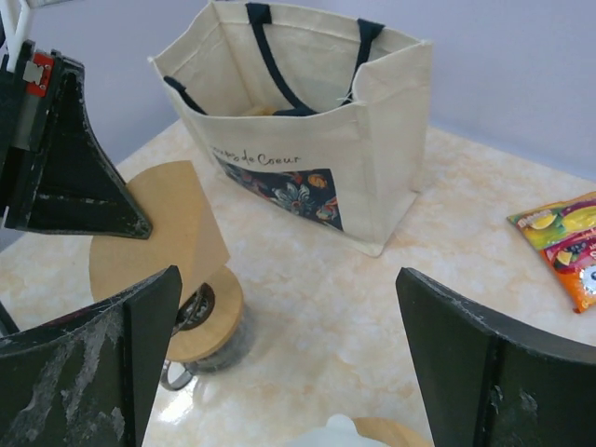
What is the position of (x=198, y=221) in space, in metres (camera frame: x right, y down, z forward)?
(-0.068, -0.004, 0.252)

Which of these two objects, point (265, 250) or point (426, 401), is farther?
point (265, 250)

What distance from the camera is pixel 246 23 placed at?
51.5cm

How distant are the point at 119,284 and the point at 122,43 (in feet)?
2.072

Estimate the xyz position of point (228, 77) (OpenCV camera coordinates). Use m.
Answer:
(-0.112, -0.242, 0.591)

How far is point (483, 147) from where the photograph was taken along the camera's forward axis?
24.44 inches

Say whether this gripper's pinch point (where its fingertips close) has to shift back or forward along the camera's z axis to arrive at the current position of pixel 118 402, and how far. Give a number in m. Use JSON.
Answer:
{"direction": "back", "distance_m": 0.053}

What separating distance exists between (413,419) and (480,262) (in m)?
0.227

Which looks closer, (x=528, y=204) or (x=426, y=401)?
(x=426, y=401)

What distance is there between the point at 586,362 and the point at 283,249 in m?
0.506

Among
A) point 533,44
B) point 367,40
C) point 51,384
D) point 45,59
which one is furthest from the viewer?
point 533,44

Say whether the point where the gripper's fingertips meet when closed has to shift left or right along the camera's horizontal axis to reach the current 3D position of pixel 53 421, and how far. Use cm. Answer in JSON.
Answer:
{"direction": "left", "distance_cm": 4.4}

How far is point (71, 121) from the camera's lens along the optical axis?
0.659 feet

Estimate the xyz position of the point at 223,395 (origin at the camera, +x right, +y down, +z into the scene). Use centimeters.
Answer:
(-9.2, 20.7, 44.5)

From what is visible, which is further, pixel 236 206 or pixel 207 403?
pixel 236 206

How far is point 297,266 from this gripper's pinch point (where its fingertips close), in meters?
0.390

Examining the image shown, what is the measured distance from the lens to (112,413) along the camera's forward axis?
0.093 metres

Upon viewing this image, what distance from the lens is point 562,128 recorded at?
1.759ft

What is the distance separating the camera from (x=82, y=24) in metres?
0.635

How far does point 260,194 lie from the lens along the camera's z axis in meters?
0.544

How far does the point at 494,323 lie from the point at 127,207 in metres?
0.228

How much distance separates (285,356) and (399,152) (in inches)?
11.70

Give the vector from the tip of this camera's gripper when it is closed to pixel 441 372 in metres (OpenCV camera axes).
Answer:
(0.046, 0.023, -0.042)

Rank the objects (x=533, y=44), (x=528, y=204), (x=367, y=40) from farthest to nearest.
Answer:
(x=528, y=204), (x=533, y=44), (x=367, y=40)

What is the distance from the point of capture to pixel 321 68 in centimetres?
51.0

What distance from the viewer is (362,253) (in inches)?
20.97

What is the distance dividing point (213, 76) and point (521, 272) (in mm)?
525
